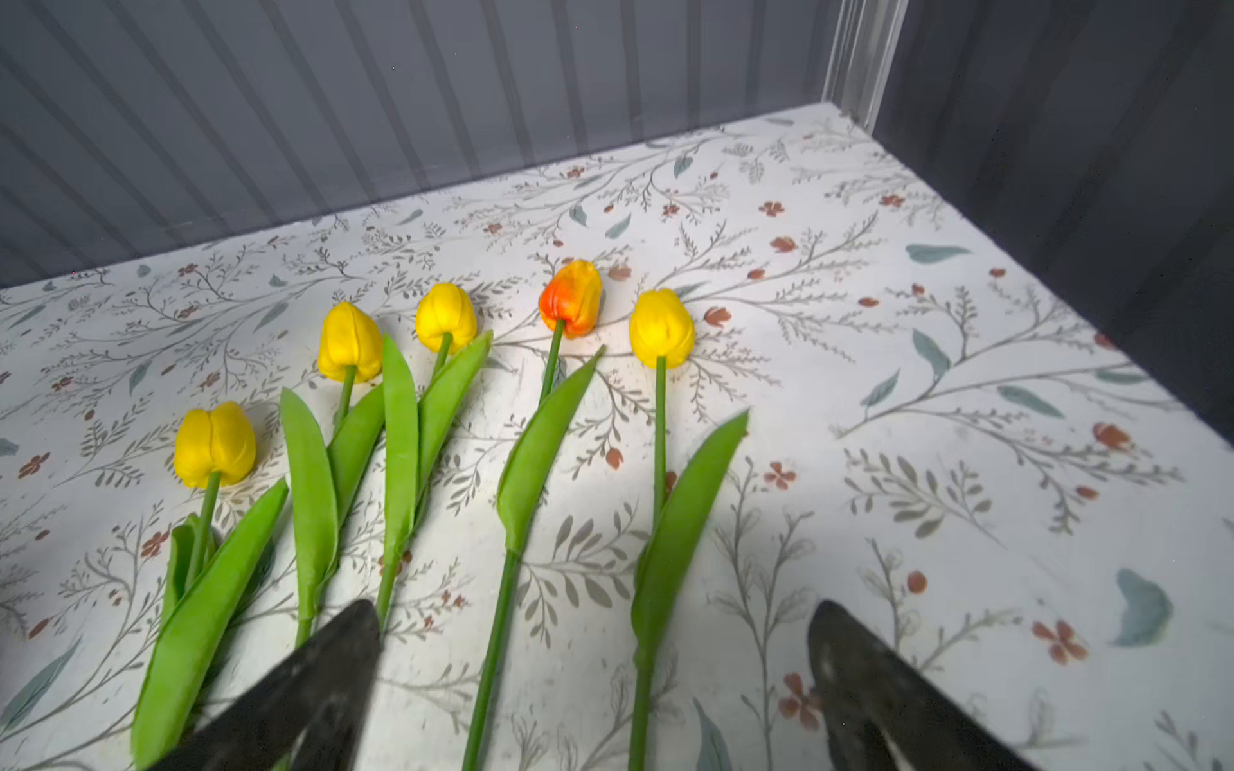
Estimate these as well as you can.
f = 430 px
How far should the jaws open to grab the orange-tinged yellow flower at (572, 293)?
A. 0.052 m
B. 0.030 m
B
